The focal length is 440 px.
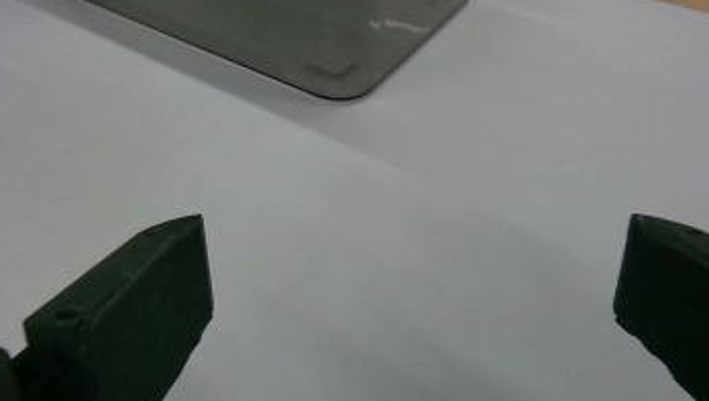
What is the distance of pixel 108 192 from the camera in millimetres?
174

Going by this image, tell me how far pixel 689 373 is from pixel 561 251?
0.304 feet

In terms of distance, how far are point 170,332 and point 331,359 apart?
0.212ft

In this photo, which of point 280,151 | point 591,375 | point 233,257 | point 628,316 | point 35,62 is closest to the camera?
point 628,316

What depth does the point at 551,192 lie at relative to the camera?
0.598 ft

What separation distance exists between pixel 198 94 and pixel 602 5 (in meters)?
0.28

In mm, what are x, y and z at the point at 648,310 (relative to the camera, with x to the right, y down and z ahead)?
(55, 21, 80)

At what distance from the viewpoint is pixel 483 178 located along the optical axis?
18.7 centimetres

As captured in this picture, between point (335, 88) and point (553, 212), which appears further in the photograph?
point (335, 88)

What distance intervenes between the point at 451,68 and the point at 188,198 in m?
0.15

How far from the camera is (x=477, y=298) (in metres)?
0.15

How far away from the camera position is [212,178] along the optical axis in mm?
181

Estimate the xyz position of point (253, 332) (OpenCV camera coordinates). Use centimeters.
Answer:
(-3.1, 4.1, 13.8)

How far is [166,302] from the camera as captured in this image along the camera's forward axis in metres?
0.08

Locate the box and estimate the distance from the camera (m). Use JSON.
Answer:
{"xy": [280, 11], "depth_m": 0.194}

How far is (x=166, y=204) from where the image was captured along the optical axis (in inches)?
6.72

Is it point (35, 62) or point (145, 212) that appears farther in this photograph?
point (35, 62)

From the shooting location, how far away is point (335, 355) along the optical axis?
0.13 metres
